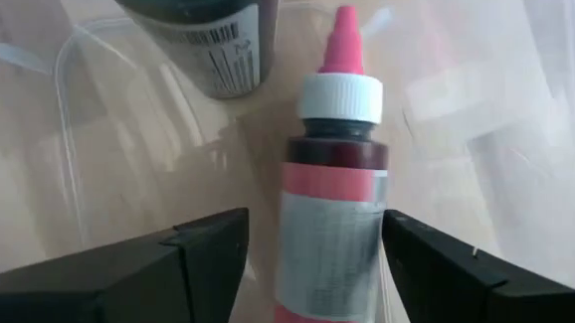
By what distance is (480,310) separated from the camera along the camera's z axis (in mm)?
60

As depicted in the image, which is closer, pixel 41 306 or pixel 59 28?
pixel 41 306

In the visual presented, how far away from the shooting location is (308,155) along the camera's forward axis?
3.66 inches

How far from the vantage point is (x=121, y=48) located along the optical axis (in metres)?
0.122

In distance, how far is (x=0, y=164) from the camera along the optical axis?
121mm

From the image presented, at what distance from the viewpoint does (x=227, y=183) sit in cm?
12.8

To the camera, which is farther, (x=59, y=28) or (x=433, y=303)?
(x=59, y=28)

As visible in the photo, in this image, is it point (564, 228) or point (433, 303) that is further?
point (564, 228)

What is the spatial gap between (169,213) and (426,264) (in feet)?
0.307

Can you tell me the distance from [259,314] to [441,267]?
0.278 ft

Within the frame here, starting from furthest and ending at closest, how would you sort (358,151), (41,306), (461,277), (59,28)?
(59,28) > (358,151) > (461,277) > (41,306)

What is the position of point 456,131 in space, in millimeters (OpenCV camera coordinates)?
(70, -12, 134)

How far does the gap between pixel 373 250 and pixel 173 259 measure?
0.060m

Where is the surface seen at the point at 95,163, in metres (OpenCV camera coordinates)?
(-0.074, 0.001, 0.124)

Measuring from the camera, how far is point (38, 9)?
0.119 meters

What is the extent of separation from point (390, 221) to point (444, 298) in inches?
1.18

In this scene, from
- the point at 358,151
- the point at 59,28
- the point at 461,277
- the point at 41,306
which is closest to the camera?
the point at 41,306

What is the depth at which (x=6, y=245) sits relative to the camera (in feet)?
0.403

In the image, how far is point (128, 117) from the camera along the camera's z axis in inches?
4.88

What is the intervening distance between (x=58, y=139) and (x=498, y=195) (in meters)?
0.179

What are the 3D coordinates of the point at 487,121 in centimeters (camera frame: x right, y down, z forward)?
(8.4, -1.7, 13.5)

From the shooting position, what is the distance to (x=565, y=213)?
13.9 centimetres

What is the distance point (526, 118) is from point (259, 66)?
11.6 cm
